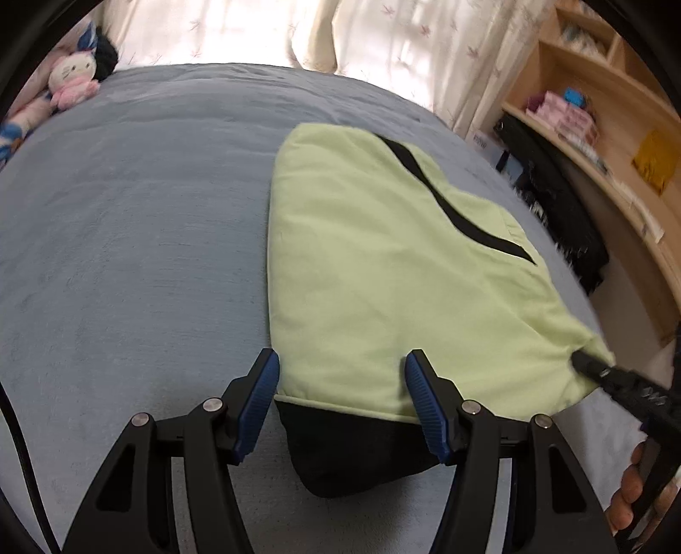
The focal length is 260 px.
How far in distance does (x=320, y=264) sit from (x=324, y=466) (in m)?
0.107

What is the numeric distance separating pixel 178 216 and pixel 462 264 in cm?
24.6

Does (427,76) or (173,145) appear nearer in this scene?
(173,145)

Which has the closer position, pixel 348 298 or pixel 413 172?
pixel 348 298

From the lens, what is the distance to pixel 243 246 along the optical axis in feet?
0.652

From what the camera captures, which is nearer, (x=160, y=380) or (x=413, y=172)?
(x=160, y=380)

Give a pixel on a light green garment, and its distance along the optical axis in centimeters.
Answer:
(383,264), 16.2 centimeters

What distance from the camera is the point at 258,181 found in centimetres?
25.6

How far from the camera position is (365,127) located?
46.2 cm

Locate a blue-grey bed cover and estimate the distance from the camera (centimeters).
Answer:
(127,234), 16.8 centimeters

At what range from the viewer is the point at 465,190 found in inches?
16.99

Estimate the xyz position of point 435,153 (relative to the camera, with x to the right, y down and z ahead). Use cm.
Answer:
(21.8, -30.3, 50.4)

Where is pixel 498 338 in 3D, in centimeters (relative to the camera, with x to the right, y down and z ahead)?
(11.4, 3.5, 15.9)

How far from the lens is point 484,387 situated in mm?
134

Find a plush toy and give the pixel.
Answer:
(72, 81)

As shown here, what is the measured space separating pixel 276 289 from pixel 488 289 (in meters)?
0.158

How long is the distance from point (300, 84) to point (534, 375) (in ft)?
2.635

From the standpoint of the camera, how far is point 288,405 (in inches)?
4.39

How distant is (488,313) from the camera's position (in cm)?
16.9

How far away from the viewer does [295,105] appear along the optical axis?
433 mm
